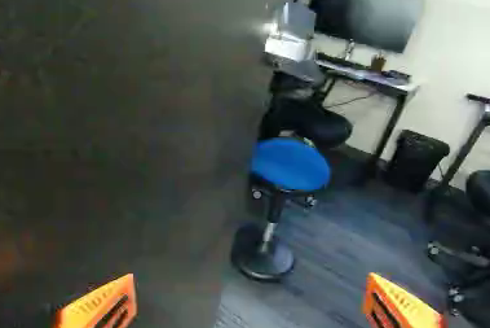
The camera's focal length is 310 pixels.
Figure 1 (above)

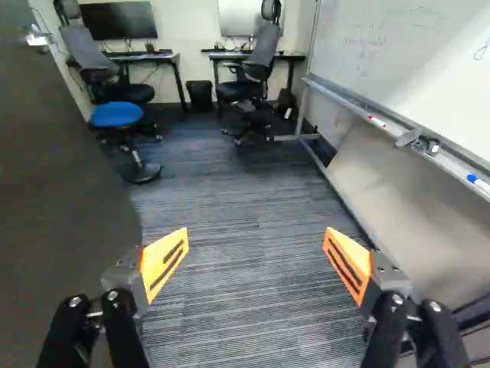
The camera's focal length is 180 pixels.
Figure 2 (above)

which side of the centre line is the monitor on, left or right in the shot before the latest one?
Right.
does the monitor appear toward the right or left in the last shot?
Left.
